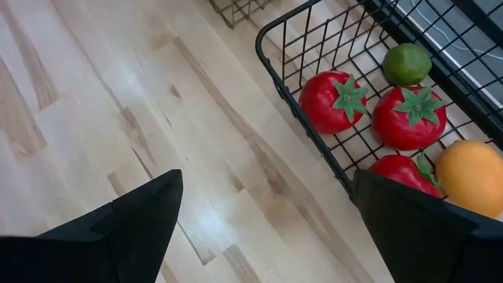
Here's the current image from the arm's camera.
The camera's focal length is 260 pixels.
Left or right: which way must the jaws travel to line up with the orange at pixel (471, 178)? right
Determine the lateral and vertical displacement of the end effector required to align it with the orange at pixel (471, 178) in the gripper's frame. right 20.3 cm, down 6.5 cm
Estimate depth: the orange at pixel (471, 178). 24.4 cm
